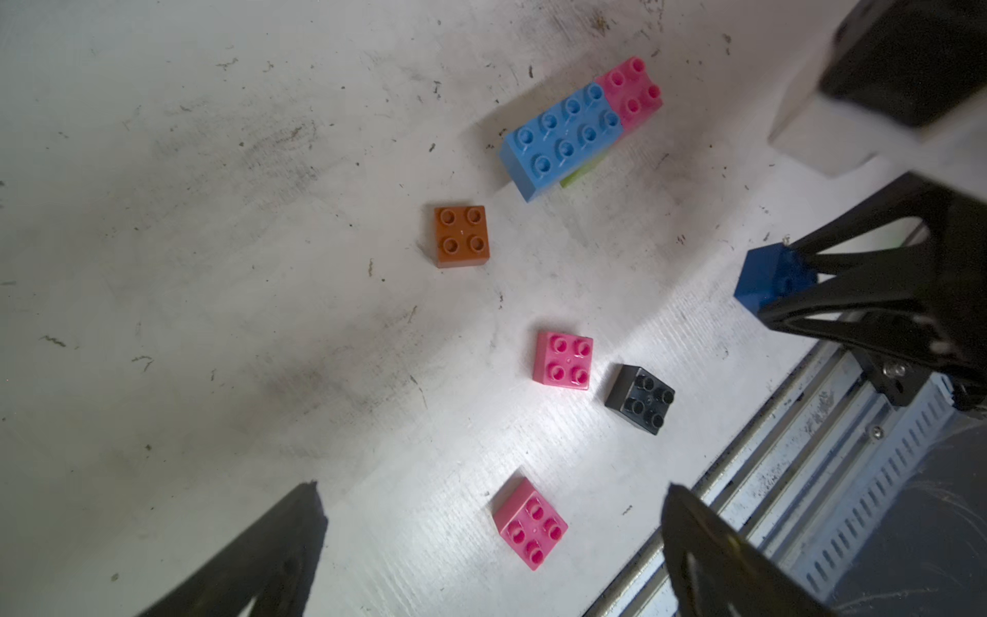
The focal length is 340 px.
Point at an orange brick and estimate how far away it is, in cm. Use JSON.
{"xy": [460, 223], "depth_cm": 20.8}
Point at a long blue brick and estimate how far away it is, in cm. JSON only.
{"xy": [560, 140], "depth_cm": 18.1}
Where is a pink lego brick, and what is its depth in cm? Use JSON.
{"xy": [529, 523], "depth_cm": 20.4}
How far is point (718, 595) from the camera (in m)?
0.075
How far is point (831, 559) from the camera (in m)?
0.261
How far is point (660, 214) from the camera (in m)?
0.260
